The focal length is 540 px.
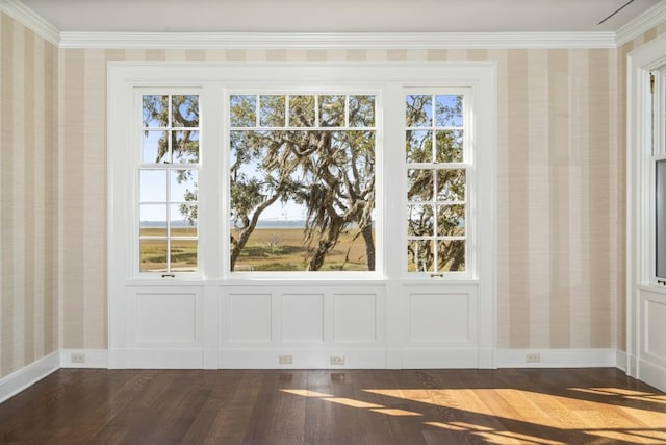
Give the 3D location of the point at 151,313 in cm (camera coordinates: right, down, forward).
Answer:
(-160, 80, 475)

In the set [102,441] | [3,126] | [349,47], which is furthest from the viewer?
[349,47]

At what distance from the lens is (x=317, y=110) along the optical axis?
16.0ft

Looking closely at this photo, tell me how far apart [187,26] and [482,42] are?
8.26 feet

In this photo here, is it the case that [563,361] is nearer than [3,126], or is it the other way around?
[3,126]

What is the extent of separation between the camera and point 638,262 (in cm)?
441

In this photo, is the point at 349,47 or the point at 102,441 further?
the point at 349,47

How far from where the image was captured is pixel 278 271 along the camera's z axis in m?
4.92

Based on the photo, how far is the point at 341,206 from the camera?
4.94m

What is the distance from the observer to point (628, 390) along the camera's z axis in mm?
4105

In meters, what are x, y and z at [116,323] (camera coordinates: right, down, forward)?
(-1.89, 0.88, 4.71)

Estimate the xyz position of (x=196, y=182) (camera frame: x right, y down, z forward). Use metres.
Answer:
(-1.23, -0.36, 4.85)

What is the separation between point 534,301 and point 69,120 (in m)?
4.36

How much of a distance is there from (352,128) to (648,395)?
10.3ft

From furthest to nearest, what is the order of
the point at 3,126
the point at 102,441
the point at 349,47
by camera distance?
the point at 349,47, the point at 3,126, the point at 102,441

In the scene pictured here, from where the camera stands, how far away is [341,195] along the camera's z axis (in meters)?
4.94

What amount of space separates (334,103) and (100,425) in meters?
3.15

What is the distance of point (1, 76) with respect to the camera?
3869 mm

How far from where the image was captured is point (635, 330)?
4.46m

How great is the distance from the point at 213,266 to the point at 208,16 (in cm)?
207

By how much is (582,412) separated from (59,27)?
501 cm

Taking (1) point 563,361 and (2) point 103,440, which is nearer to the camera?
(2) point 103,440

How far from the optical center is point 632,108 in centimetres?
445
